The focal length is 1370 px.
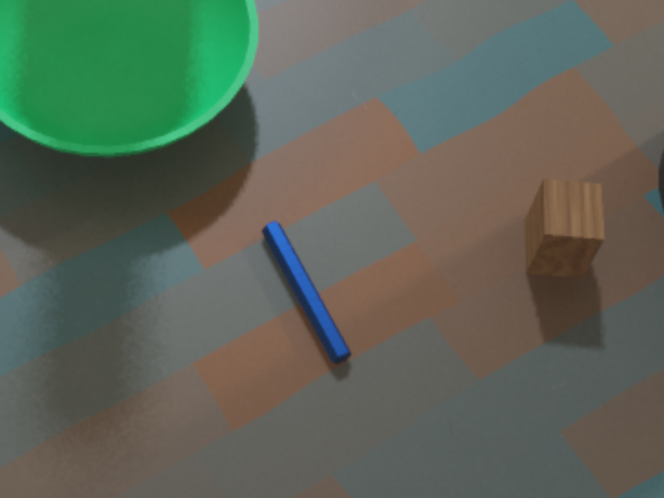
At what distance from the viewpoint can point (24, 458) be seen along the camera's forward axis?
1.397 ft

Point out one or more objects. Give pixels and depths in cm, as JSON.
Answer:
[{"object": "bowl", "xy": [106, 33], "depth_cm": 50.4}, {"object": "block", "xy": [564, 228], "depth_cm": 45.6}]

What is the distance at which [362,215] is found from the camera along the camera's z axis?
1.582 ft

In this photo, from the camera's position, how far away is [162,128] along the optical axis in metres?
0.48

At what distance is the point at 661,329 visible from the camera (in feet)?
1.55

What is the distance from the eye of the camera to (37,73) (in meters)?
0.49
